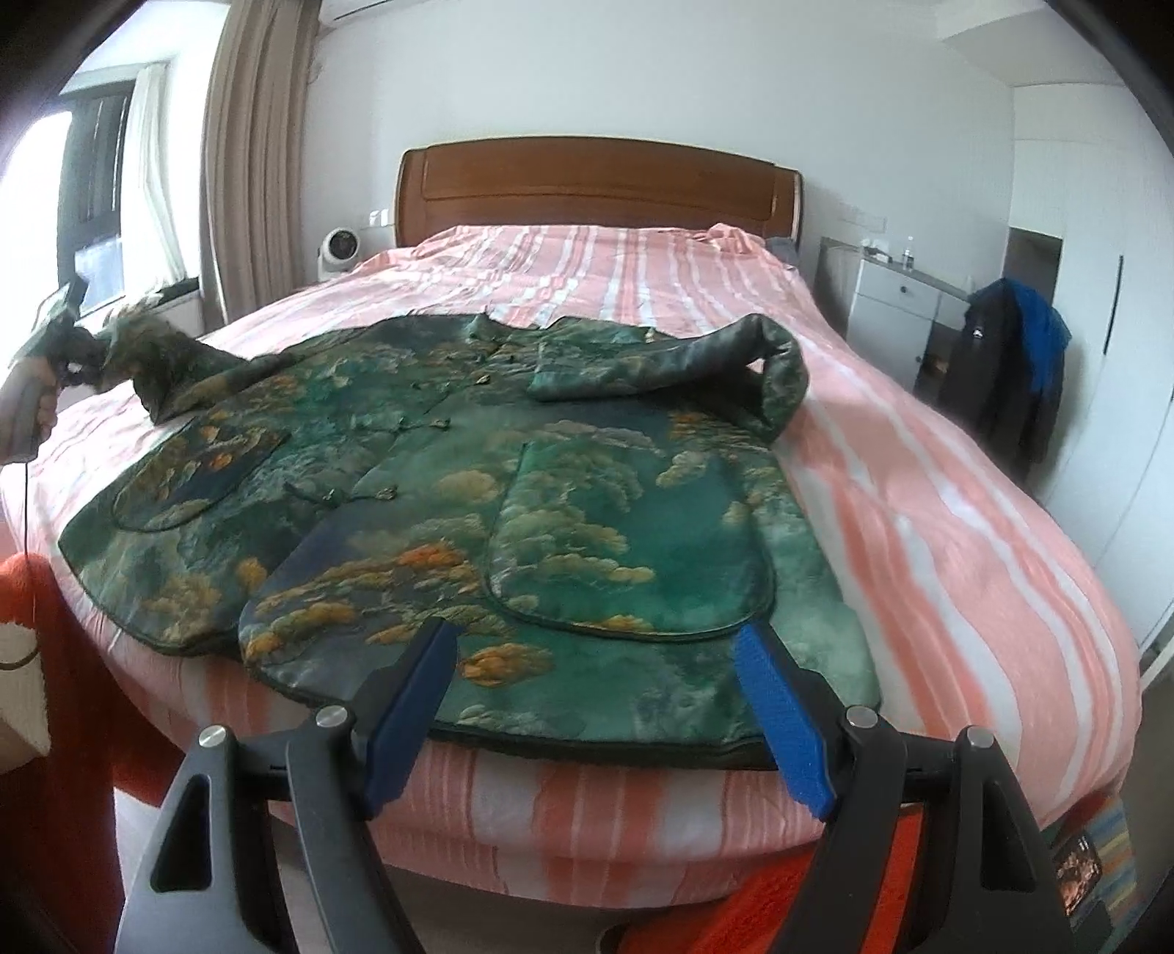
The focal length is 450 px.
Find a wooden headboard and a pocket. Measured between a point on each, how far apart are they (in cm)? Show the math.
Wooden headboard: pixel (532, 180), depth ≈ 155.6 cm
Pocket: pixel (621, 538), depth ≈ 22.4 cm
Offset in the image plane ≈ 142.2 cm
Depth offset = 155.6 - 22.4 = 133.2 cm
Distance = √(offset in the image plane² + depth offset²) = √(142.2² + 133.2²) = 194.8 cm
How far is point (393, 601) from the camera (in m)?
0.176
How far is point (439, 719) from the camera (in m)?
0.136
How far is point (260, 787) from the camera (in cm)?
5.2
